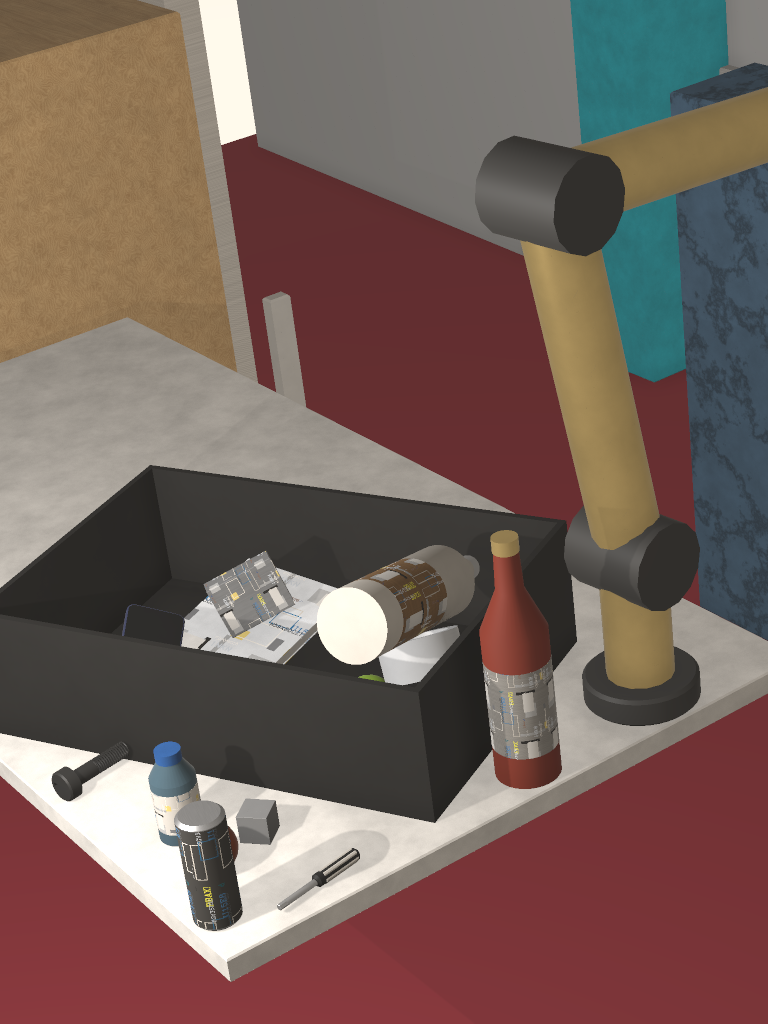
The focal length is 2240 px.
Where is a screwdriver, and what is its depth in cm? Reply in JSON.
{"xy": [325, 875], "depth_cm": 238.6}
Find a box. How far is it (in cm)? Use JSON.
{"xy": [249, 594], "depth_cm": 276.2}
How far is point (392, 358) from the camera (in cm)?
587.1
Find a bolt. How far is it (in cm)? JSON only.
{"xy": [75, 778], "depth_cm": 257.6}
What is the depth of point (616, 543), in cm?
250.7
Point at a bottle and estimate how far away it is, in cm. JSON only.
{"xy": [396, 603], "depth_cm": 248.6}
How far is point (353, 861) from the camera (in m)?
2.41
